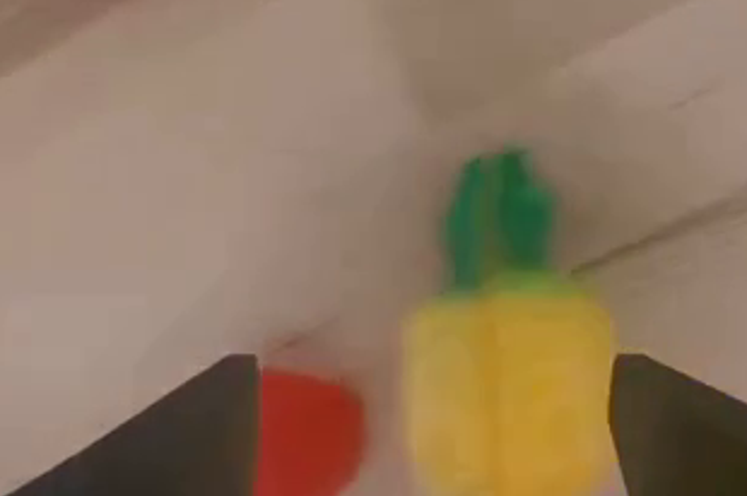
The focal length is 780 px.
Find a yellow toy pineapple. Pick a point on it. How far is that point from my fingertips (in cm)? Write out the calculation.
Where the fingertips would meet: at (446, 376), depth ≈ 10.9 cm
Yellow toy pineapple: at (509, 338), depth ≈ 16.2 cm
Ahead = object depth - fingertip depth = 16.2 - 10.9 = 5.3 cm
Right of the fingertips ≈ 1.8 cm
Down from the fingertips ≈ 0.1 cm
Total distance = √(ahead² + right² + down²) = √(5.3² + 1.8² + 0.1²) = 5.6 cm
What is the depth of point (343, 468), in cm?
19.5
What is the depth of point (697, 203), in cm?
19.1
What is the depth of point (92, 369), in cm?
22.0
